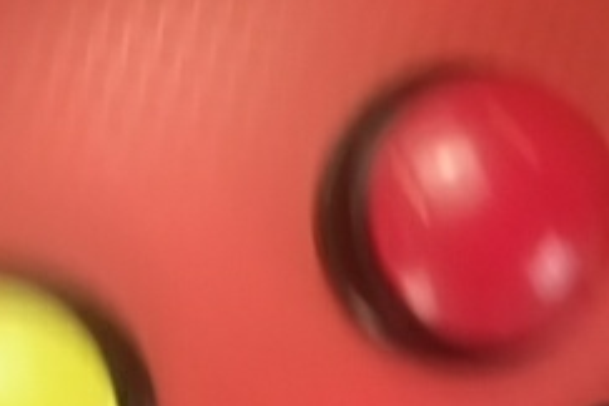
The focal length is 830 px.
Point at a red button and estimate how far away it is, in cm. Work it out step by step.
Pixel: (492, 181)
Endpoints: (492, 78), (492, 349)
Size in pixels = 349 - 78 = 271 px
Actual size ≈ 7.2 cm
Depth = focal length * actual size / size in pixels = 830 * 7.2 / 271 = 22.1 cm
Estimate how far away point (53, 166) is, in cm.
23.7
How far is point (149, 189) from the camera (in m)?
0.24
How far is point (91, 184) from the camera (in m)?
0.24
